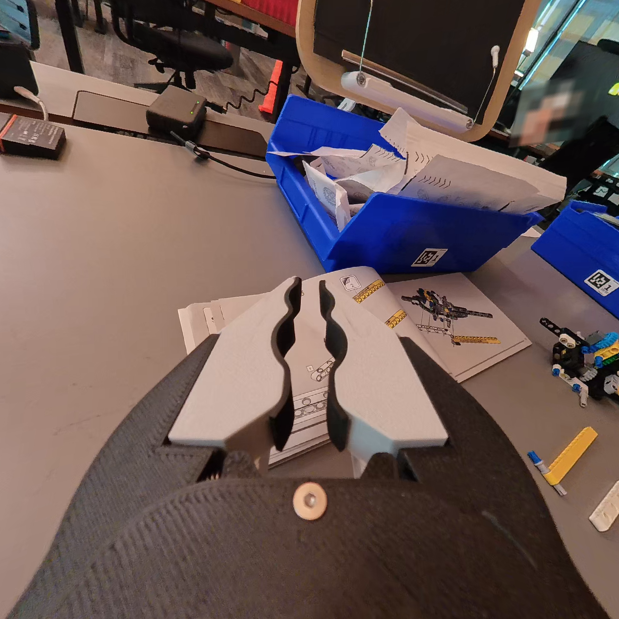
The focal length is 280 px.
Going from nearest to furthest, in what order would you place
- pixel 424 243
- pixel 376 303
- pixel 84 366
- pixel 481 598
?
pixel 481 598 < pixel 84 366 < pixel 376 303 < pixel 424 243

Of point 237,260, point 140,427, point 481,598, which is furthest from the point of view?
point 237,260

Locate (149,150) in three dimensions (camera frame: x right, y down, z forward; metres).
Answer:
(-0.194, -0.195, 0.346)

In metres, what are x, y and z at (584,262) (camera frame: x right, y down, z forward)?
(0.505, -0.087, 0.502)

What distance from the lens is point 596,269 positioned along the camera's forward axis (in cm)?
48.9

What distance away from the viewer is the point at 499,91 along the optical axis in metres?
0.413

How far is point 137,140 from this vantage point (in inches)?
13.82

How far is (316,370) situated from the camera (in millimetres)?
208

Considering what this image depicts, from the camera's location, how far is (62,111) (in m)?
0.338

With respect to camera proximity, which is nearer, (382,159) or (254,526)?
(254,526)

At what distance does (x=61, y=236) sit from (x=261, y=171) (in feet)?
0.858

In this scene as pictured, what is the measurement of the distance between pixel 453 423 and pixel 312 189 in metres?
0.282

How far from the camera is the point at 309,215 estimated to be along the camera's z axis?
0.282 metres

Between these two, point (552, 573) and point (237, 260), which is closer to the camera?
point (552, 573)

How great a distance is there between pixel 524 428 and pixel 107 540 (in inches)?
12.15

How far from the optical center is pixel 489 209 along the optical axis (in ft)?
0.972

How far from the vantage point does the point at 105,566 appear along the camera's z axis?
4.3cm

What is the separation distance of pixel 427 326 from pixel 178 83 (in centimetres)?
245.2

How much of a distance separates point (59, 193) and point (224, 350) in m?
0.276

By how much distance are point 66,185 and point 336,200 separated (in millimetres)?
246

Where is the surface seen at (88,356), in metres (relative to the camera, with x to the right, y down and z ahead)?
(-0.133, 0.029, 0.172)

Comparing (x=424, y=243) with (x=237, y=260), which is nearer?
(x=237, y=260)

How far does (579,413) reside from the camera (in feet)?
0.925
